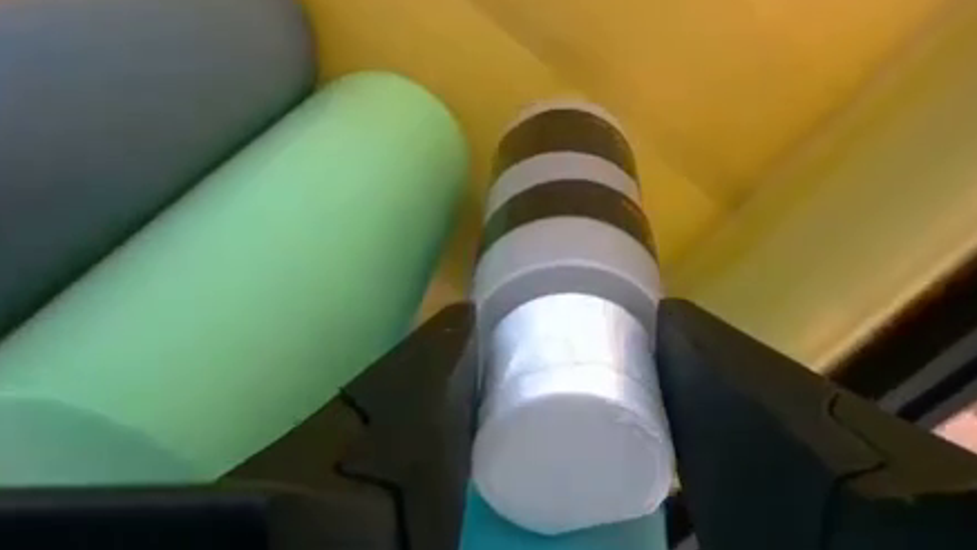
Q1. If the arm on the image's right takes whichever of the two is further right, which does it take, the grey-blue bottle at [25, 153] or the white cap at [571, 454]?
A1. the white cap

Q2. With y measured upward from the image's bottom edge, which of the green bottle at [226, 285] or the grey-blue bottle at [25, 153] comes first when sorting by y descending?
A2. the grey-blue bottle

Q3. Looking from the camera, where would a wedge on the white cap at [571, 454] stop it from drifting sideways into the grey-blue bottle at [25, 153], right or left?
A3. left

